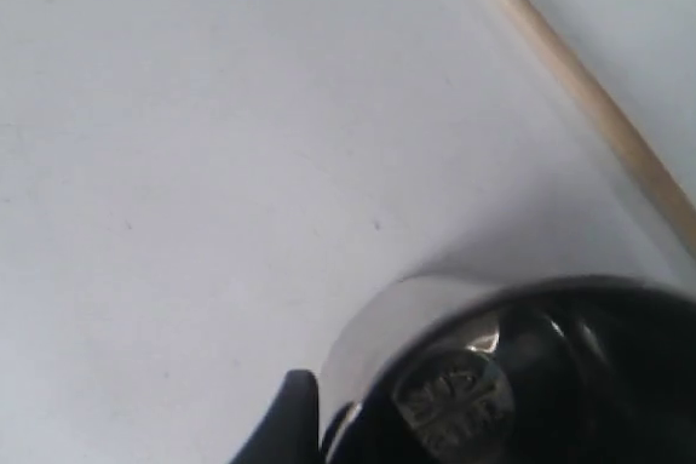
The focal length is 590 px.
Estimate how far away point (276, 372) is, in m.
0.162
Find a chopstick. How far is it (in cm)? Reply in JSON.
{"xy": [616, 137], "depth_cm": 18.0}
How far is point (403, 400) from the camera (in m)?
0.156
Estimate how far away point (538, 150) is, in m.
0.176
